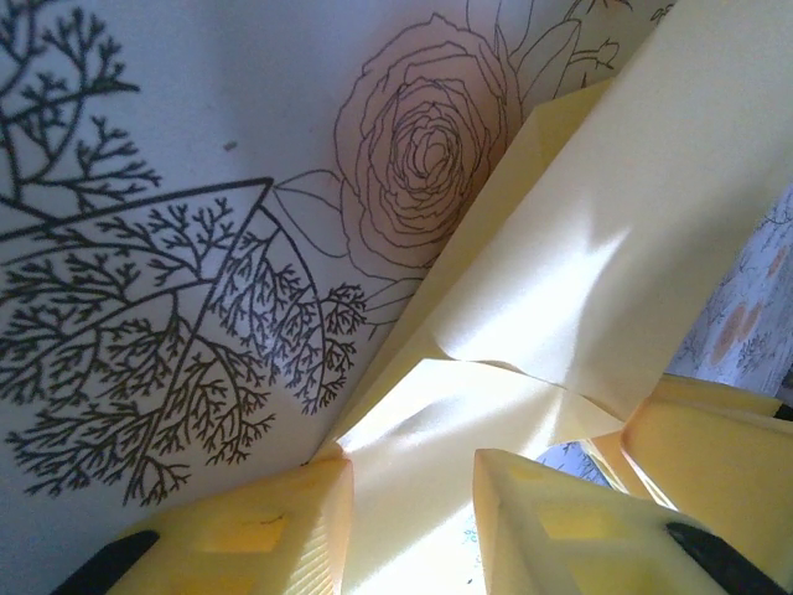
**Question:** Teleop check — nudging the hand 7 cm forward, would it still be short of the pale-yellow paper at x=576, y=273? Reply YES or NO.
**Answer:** NO

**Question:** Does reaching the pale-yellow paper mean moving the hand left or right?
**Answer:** Right, judging by the image.

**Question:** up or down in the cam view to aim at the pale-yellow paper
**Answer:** Shift up, then it points at the pale-yellow paper.

